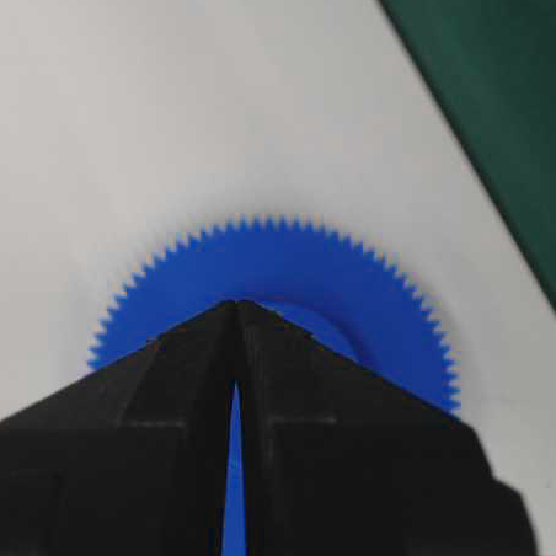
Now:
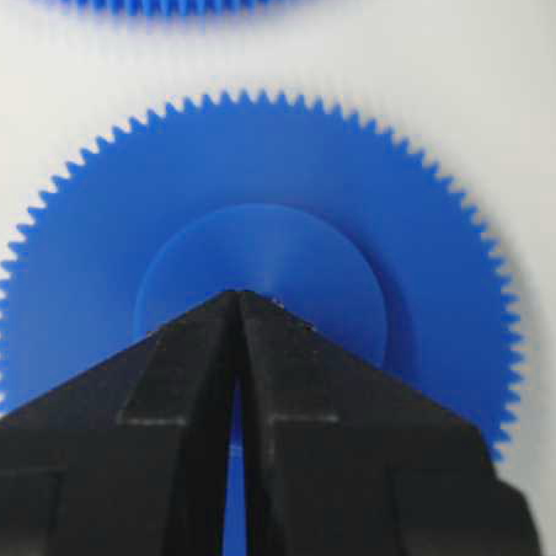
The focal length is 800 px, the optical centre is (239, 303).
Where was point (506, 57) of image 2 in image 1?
out of view
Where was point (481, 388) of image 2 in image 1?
out of view
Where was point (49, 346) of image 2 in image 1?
out of view
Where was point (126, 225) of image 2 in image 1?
out of view
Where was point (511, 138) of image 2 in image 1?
out of view
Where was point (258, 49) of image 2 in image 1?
out of view
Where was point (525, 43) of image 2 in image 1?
out of view
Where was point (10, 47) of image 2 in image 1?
out of view
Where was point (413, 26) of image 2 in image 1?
out of view
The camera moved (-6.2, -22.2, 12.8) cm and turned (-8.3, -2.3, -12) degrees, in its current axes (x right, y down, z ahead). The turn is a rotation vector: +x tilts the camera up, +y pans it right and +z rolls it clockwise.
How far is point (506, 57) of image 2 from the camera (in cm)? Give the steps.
In image 1: out of view, so can't triangulate
Estimated depth: about 19.3 cm
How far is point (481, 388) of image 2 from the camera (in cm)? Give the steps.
In image 1: out of view, so can't triangulate
Estimated depth: about 17.1 cm
